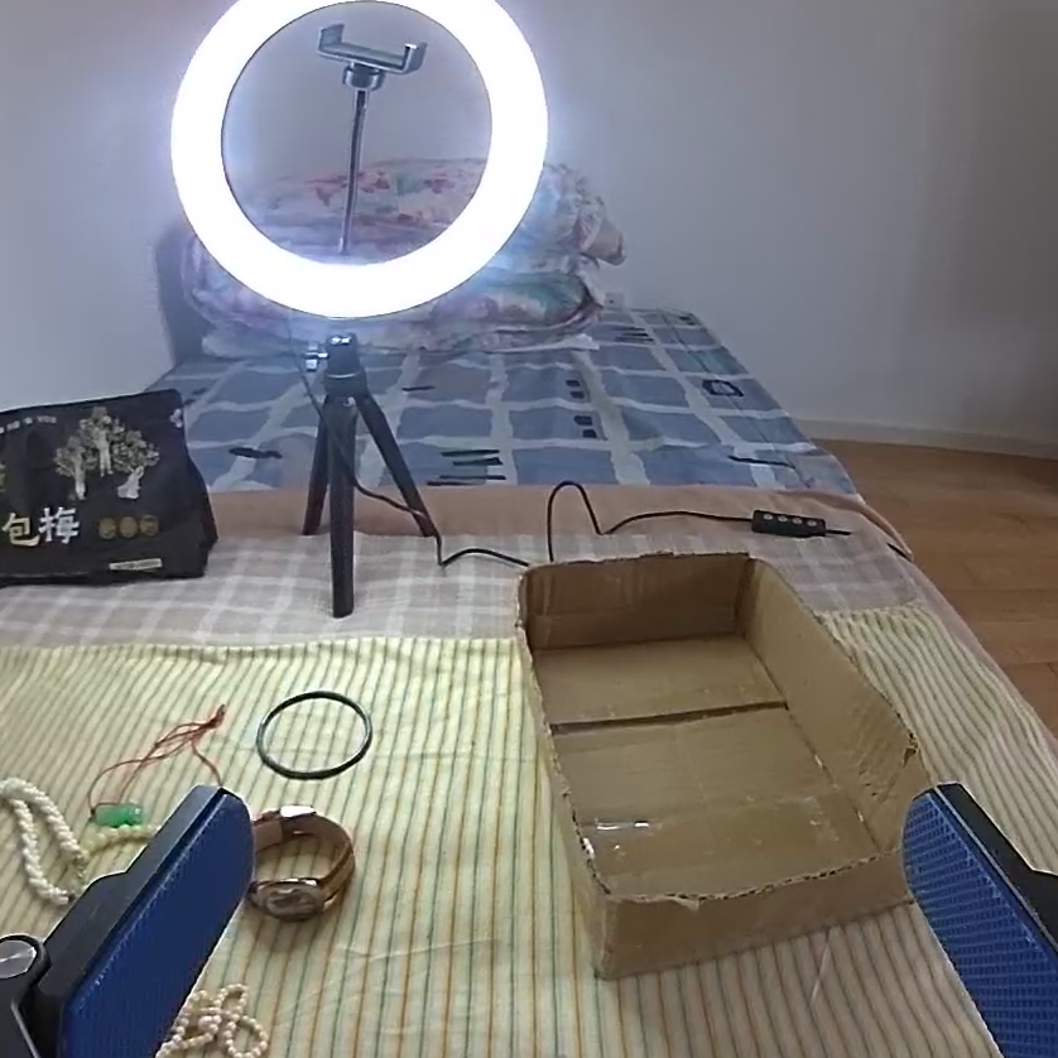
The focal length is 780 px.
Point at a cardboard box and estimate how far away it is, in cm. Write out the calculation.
Location: (736, 783)
Edges: (555, 777), (888, 704)
Size in pixels = sqrt((888 - 555)^2 + (777 - 704)^2) = 341 px
Physical size ≈ 18.5 cm
Distance from the camera = focal length * physical size / size in pixels = 780 * 18.5 / 341 = 42.3 cm
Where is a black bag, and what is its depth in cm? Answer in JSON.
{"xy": [63, 493], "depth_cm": 53.5}
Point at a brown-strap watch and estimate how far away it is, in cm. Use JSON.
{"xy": [280, 897], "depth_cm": 31.2}
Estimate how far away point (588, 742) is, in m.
0.436
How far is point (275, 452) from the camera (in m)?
0.832
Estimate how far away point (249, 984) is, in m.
0.286
